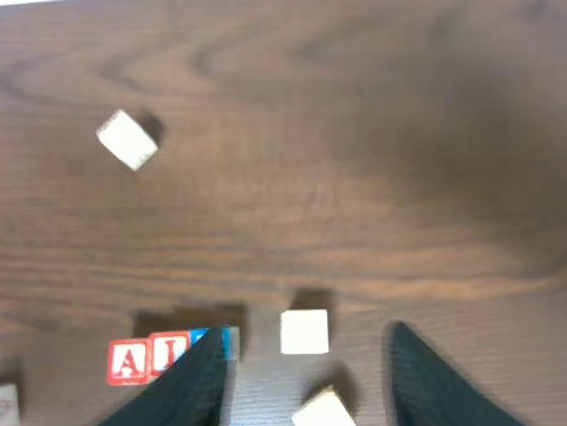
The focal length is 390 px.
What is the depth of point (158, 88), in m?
0.374
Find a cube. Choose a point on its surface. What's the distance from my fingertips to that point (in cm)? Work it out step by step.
Where the fingertips would meet: at (301, 352), depth ≈ 9.5 cm
Cube: at (304, 323), depth ≈ 27.8 cm
Forward = object depth − fingertip depth = 27.8 − 9.5 = 18.3 cm
Right of the fingertips ≈ 0.1 cm
Down from the fingertips ≈ 4.6 cm
Distance = √(forward² + right² + down²) = √(18.3² + 0.1² + 4.6²) = 18.9 cm
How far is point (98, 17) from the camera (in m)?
0.403
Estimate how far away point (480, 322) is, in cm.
29.9
